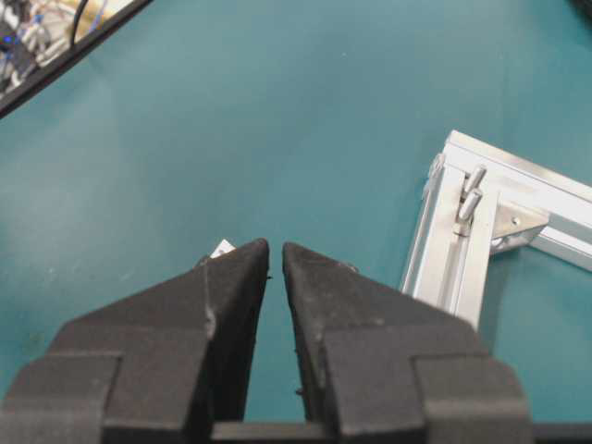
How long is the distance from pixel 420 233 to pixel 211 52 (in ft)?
0.484

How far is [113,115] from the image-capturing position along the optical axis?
0.924 ft

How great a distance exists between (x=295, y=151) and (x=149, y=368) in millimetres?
225

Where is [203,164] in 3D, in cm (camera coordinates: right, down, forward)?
(-4.1, -3.1, 27.8)

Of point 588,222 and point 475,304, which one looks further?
point 588,222

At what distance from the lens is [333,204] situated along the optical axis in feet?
0.933

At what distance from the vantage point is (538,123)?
0.344 metres

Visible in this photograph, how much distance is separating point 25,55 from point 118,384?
0.852ft

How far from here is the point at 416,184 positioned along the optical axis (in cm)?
30.3

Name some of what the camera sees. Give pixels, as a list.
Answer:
- plug (224, 247)

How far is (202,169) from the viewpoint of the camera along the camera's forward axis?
0.906ft

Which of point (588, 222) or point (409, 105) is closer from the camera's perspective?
point (588, 222)

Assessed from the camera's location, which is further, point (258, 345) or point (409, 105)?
point (409, 105)

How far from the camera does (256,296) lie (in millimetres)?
137

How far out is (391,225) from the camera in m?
0.286

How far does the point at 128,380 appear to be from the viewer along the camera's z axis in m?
0.079

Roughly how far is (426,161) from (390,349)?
244mm

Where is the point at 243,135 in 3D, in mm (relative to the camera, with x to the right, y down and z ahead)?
(-24, -46, 294)
